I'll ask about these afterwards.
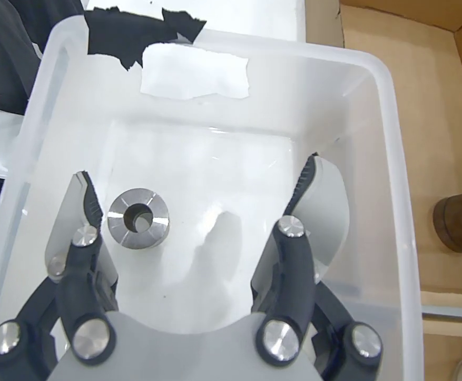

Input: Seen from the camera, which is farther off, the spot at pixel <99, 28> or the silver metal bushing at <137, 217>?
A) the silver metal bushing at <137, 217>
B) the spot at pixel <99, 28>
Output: A
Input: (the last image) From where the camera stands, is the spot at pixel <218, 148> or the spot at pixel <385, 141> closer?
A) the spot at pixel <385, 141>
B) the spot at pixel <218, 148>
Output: A
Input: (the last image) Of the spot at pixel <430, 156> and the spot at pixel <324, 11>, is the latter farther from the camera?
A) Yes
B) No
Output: B
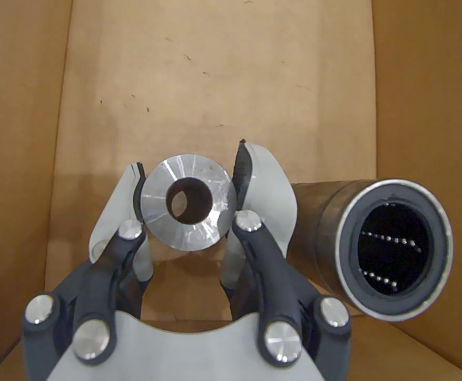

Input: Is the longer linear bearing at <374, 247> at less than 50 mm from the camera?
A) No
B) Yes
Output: A
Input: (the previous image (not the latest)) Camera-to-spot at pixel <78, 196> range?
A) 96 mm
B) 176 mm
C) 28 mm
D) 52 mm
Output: A
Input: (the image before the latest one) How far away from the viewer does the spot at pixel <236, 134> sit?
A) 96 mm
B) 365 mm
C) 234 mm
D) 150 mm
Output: C
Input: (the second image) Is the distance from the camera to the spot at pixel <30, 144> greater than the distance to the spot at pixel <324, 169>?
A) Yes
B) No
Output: B
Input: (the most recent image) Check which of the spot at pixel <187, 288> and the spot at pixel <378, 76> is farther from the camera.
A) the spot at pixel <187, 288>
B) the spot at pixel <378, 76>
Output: B
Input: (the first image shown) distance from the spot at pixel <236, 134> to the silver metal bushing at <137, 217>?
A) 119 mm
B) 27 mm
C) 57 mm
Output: A
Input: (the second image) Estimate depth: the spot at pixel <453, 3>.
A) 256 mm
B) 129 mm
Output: B
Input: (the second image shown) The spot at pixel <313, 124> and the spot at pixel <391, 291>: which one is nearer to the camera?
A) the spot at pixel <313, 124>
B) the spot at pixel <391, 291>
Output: B
